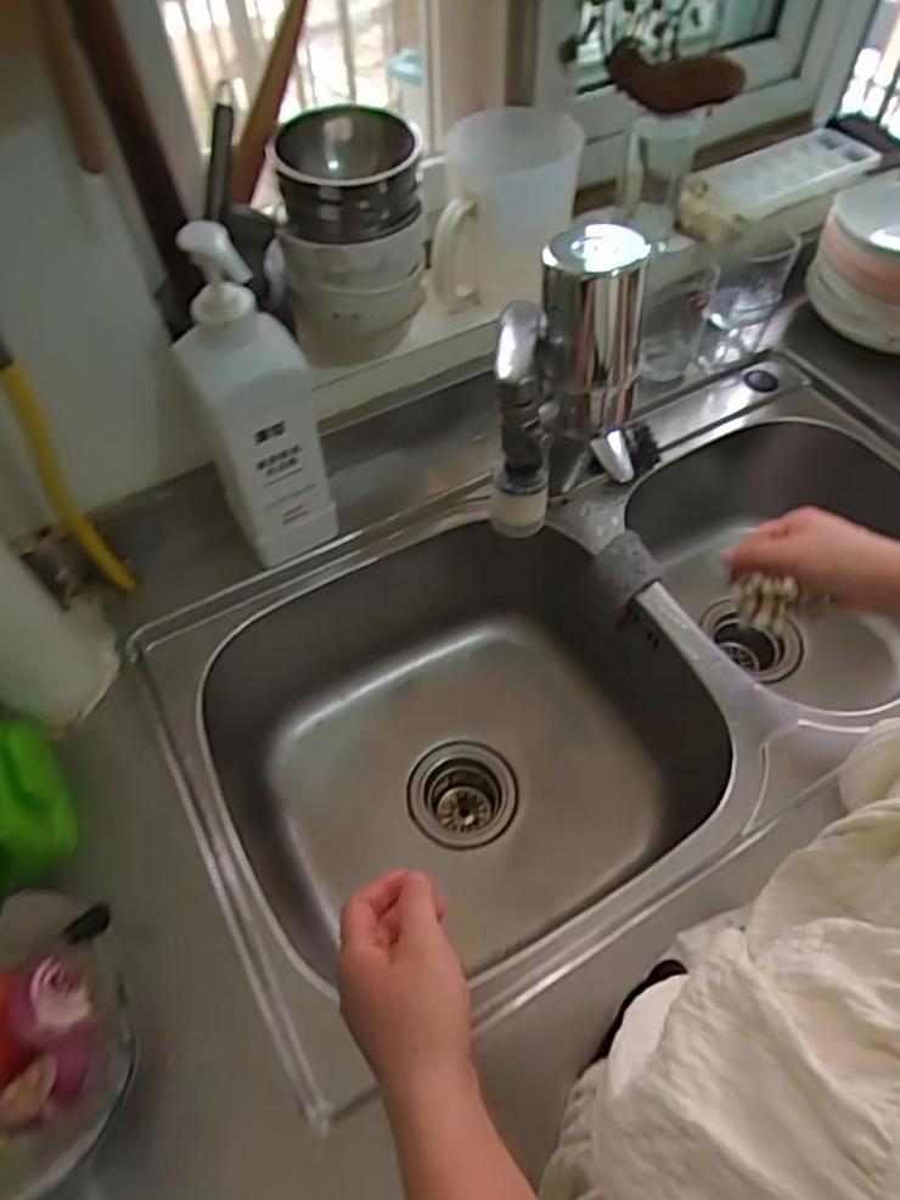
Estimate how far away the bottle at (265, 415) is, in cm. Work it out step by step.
Opposite edges: (188, 222), (309, 552)
Actual size ≈ 28.0 cm
Size in the image = √((309 − 188)² + (552 − 222)²) = 351 px
Focal length ≈ 720 px
Distance from the camera = focal length × actual size ÷ size in the image = 720 × 28.0 ÷ 351 = 57.4 cm
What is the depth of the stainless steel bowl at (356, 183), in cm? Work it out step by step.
Opposite edges: (275, 170), (419, 170)
Actual size ≈ 11.9 cm
Size in the image = 419 − 275 = 144 px
Distance from the camera = focal length × actual size ÷ size in the image = 720 × 11.9 ÷ 144 = 59.5 cm
